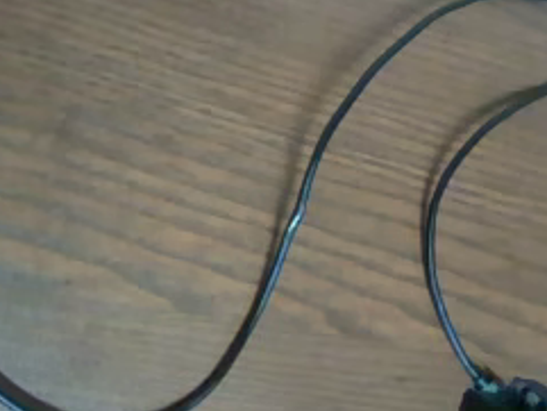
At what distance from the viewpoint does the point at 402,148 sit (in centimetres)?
40.7

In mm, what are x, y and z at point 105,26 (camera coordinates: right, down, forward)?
(-79, -84, 335)

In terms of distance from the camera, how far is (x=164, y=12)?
1.143 feet

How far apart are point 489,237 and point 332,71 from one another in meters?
0.127

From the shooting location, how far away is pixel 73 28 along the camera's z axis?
0.328 metres

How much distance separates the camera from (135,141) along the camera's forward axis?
339mm

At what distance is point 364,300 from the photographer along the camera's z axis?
0.391m

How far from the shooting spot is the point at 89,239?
0.327 meters

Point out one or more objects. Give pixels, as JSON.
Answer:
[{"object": "black cable", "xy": [287, 235]}]

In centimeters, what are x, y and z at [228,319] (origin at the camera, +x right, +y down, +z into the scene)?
(-2.3, 5.4, 35.7)

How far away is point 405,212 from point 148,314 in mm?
149

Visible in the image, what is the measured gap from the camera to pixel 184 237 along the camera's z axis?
348mm

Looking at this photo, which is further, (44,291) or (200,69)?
(200,69)

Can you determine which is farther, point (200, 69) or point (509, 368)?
point (509, 368)

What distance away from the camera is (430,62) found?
41.7 centimetres

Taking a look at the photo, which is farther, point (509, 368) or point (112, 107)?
point (509, 368)

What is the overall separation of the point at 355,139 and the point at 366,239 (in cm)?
5.2

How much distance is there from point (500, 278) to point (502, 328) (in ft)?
0.088
